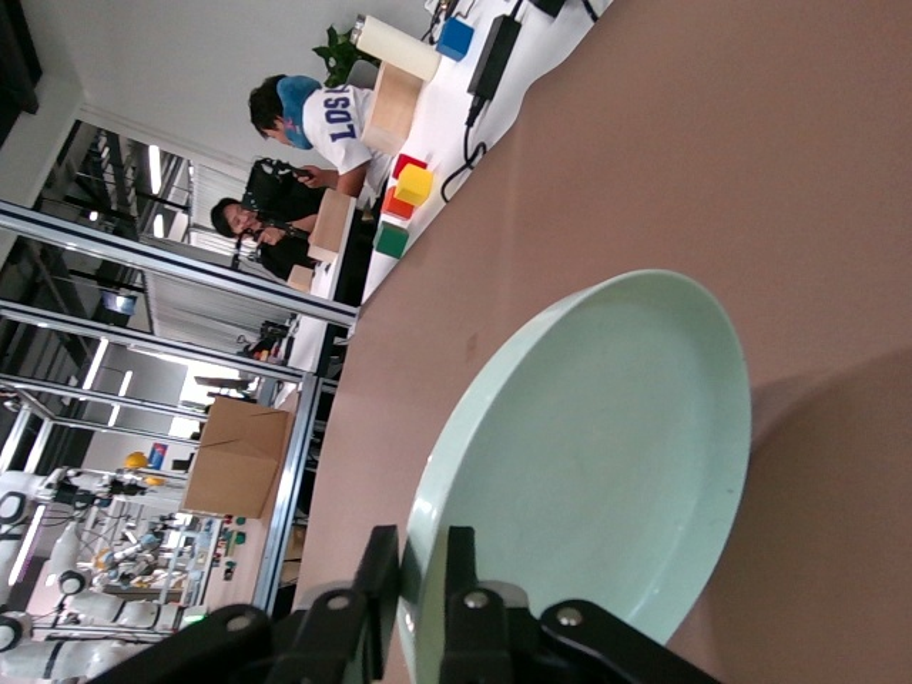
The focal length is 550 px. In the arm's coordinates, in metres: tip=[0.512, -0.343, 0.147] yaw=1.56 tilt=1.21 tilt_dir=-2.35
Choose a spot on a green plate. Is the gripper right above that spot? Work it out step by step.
Green plate: at (590, 455)
Going straight down, the gripper lands at: (773, 596)
Gap right in the picture: about 0.008 m, after correcting for the viewing angle (in raw pixels, the point is left of the landing spot)
Gap up in the picture: about 0.042 m
Picture right, in the arm's axes = (cos(yaw), sin(yaw)) = (cos(1.56), sin(1.56)) = (0.011, 1.000)
Picture up, in the arm's axes = (-sin(yaw), cos(yaw)) = (-1.000, 0.011)
Move = gap right * picture right + gap up * picture up = 0.008 * (0.011, 1.000) + 0.042 * (-1.000, 0.011) = (-0.042, 0.008) m
Goal = tip + move = (0.512, -0.343) + (-0.042, 0.008) = (0.470, -0.335) m
Length of the move = sqrt((-0.042)^2 + 0.008^2) = 0.043 m
Lined up (within 0.02 m)? 0.043 >= 0.02, so no
